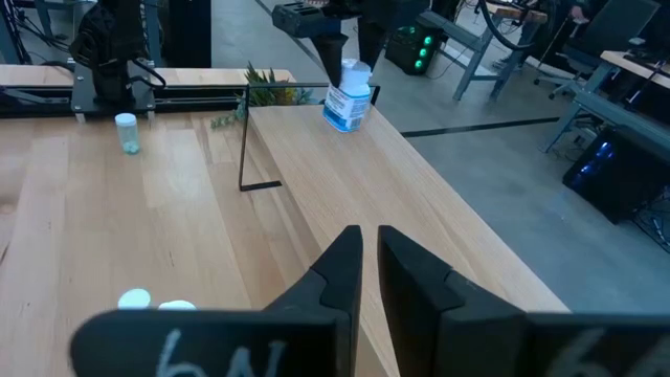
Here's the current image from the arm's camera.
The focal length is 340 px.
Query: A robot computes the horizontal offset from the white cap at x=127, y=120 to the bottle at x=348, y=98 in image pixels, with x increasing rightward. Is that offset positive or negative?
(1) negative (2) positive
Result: (2) positive
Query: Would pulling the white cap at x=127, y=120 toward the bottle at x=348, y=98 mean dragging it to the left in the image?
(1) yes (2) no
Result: (2) no
